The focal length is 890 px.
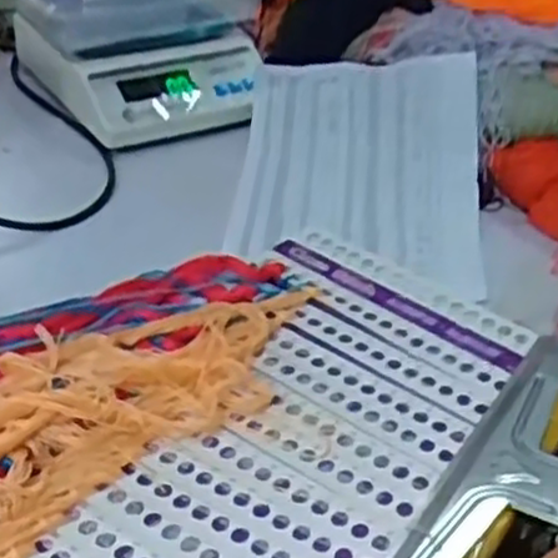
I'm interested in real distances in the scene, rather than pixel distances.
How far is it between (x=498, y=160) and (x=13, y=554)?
1.751ft

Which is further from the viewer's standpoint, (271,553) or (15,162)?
(15,162)

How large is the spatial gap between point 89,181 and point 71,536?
16.10 inches

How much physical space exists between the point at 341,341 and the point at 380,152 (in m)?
0.284

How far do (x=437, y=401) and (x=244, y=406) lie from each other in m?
0.128

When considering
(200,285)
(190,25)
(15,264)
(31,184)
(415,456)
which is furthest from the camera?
(190,25)

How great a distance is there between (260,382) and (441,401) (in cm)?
12.0

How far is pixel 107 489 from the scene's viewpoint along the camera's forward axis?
0.503 metres

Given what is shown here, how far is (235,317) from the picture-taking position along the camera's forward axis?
617 mm

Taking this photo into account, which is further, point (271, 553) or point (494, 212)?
point (494, 212)

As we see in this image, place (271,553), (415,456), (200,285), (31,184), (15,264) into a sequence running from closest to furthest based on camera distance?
(271,553) < (415,456) < (200,285) < (15,264) < (31,184)

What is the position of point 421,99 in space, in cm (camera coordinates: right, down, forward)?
(12.8, -16.2, 83.8)

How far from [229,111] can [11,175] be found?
21.6cm

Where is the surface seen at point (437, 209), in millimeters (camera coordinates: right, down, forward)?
(142, -62, 824)

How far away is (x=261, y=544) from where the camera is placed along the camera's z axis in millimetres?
482

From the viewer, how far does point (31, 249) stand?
29.10 inches

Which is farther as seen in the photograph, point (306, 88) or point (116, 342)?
point (306, 88)

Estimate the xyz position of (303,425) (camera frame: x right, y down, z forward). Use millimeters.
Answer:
(16, 92, 559)

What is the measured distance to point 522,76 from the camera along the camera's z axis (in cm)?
80.4

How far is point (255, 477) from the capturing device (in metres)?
0.522

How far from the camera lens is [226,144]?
0.872 meters

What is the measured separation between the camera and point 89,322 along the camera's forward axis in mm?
610

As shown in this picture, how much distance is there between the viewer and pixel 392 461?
54.2cm
